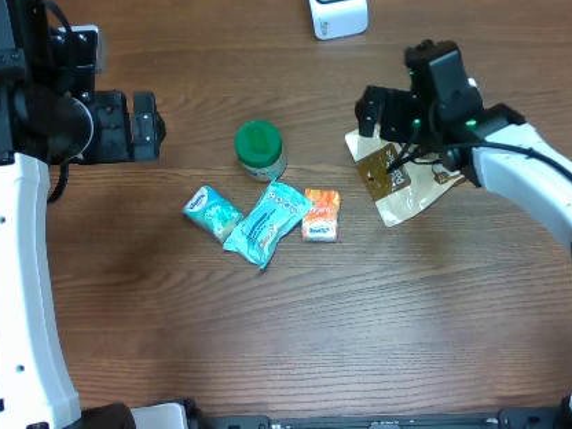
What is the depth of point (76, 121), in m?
0.525
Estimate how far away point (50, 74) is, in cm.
52.4
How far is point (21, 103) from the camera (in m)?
0.413
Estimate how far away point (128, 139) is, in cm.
58.6
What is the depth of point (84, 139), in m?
0.547
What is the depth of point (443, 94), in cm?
68.1
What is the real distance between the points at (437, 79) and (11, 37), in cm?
40.3
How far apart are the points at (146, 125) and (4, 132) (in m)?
0.209
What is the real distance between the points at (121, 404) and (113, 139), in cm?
24.3
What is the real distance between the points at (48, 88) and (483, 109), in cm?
43.9
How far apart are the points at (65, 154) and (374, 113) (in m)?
0.393
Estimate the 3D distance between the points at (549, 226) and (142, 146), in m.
0.387
